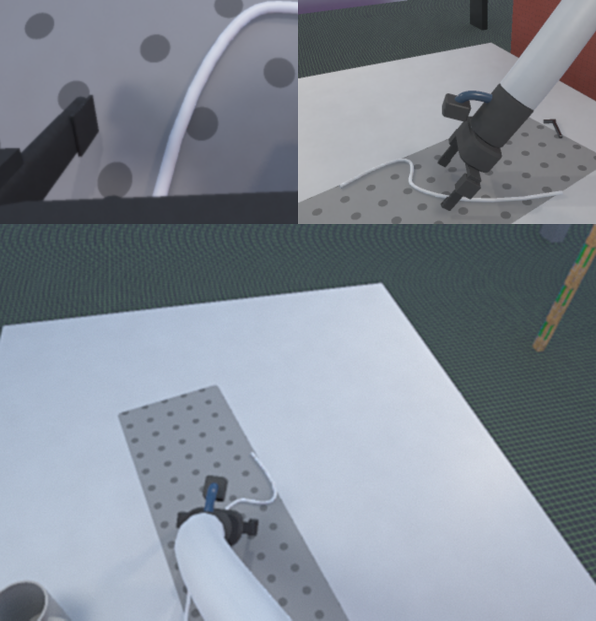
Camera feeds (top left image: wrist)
- Check whether the distance from the camera to the spot at pixel (164, 131) is below 8.9 cm.
- No.
- How far is the spot at pixel (294, 8) from me, looking through this camera?
- Roughly 12.8 cm from the viewpoint.
- Give me the depth of the spot at pixel (236, 130).
- That's 13.2 cm.
- Estimate the distance from the camera to the spot at pixel (283, 15).
- It's roughly 13.4 cm from the lens.
